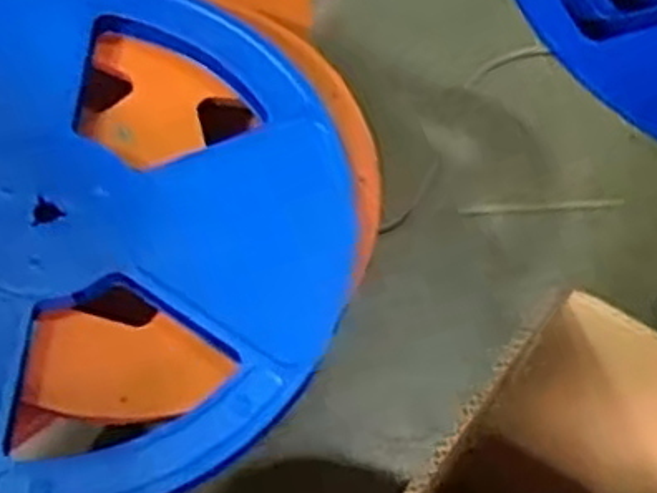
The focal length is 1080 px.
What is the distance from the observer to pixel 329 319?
56.6 cm

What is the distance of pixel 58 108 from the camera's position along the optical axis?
625 mm

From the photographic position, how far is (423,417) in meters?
1.100

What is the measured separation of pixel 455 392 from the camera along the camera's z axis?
1.115 m

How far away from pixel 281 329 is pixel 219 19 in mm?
199

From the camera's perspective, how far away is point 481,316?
3.755 ft

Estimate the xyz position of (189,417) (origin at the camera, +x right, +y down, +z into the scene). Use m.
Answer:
(-0.068, 0.084, 0.530)

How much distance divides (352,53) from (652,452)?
0.653m

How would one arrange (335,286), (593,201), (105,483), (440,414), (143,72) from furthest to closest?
(593,201), (440,414), (143,72), (335,286), (105,483)

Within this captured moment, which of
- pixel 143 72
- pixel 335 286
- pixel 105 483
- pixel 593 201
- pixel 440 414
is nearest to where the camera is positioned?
pixel 105 483

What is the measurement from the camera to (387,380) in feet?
3.587

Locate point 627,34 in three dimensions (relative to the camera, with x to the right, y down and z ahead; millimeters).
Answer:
(168, -119, 615)

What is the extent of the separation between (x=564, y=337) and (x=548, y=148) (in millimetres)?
627

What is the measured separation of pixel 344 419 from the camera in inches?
42.20

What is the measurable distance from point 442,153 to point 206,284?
0.677 meters

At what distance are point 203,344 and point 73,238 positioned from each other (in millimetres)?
89

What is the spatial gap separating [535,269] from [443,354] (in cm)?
14.6

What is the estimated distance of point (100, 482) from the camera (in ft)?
1.677

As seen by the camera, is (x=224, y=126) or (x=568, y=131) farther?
(x=568, y=131)

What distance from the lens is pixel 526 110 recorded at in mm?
1266

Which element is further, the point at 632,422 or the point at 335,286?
the point at 632,422

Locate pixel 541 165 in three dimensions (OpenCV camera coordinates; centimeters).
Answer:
(24.1, -9.2, 123.8)

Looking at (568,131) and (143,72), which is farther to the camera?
(568,131)
